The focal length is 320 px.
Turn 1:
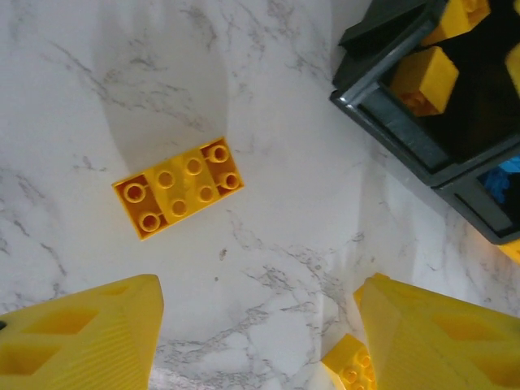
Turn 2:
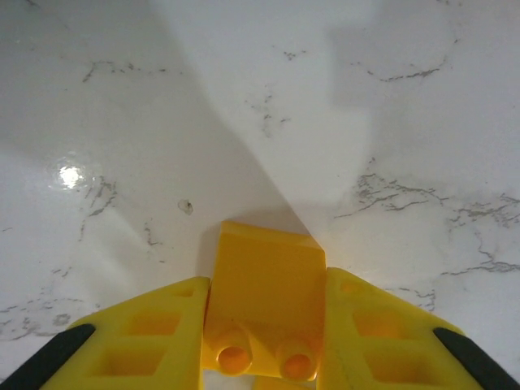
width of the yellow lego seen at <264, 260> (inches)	1.1
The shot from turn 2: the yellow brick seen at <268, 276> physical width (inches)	1.1
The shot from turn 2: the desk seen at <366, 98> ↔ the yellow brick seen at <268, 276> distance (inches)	2.4
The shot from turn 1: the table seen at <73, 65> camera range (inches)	6.1
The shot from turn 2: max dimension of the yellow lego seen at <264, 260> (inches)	1.6
